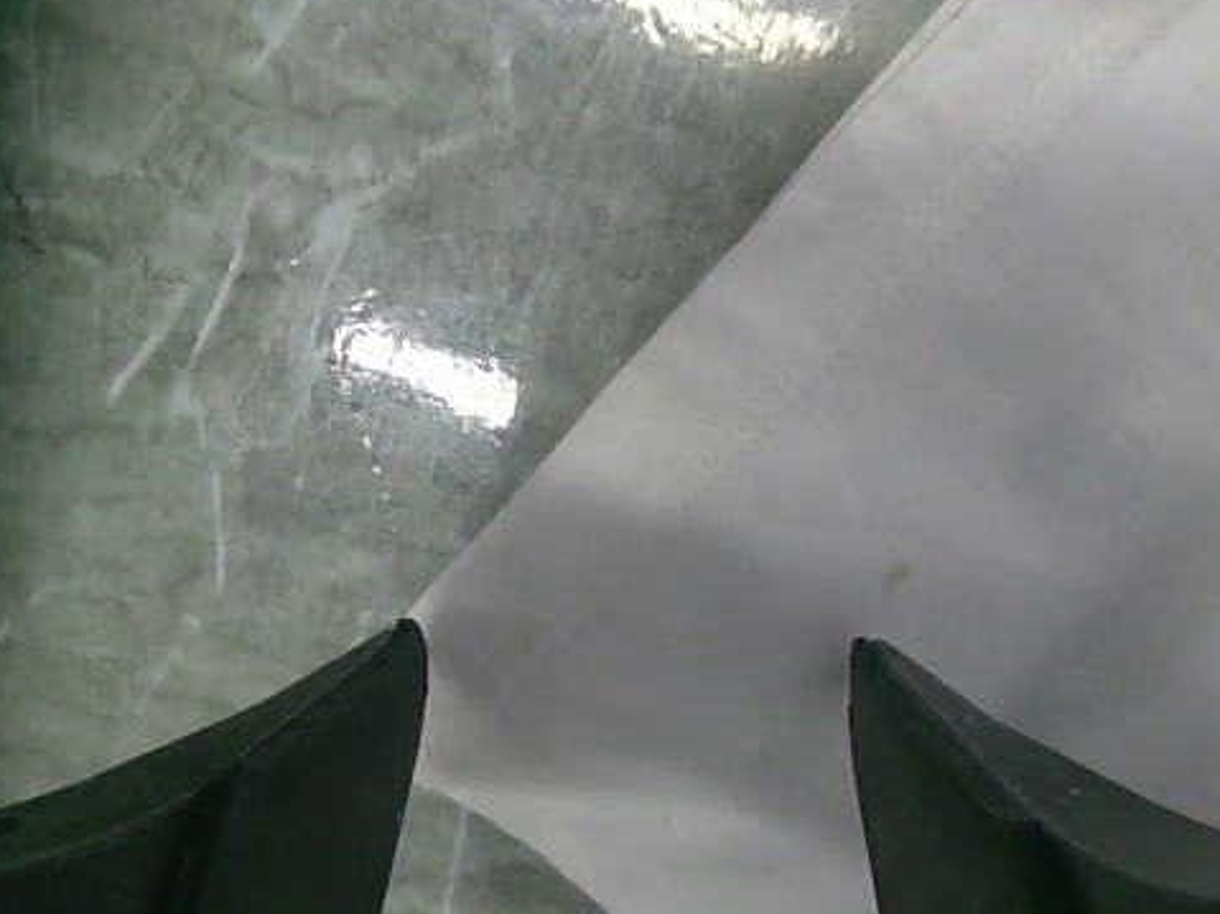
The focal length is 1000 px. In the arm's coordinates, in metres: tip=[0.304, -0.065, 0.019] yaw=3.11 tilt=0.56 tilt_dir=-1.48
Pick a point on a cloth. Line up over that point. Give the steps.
Cloth: pixel (1081, 390)
Where the gripper would land: (640, 634)
Error right in the picture ≈ 0.062 m
Error up in the picture ≈ 0.040 m
Picture right, in the arm's axes = (cos(yaw), sin(yaw)) = (cos(3.11), sin(3.11)) = (-1.000, 0.032)
Picture up, in the arm's axes = (-sin(yaw), cos(yaw)) = (-0.032, -1.000)
Move = error right * picture right + error up * picture up = 0.062 * (-1.000, 0.032) + 0.040 * (-0.032, -1.000) = (-0.063, -0.038) m
New position = tip + move = (0.304, -0.065) + (-0.063, -0.038) = (0.241, -0.103) m
Length of the move = sqrt((-0.063)^2 + (-0.038)^2) = 0.074 m
Lined up before moving (within 0.02 m)? 0.074 >= 0.02, so no
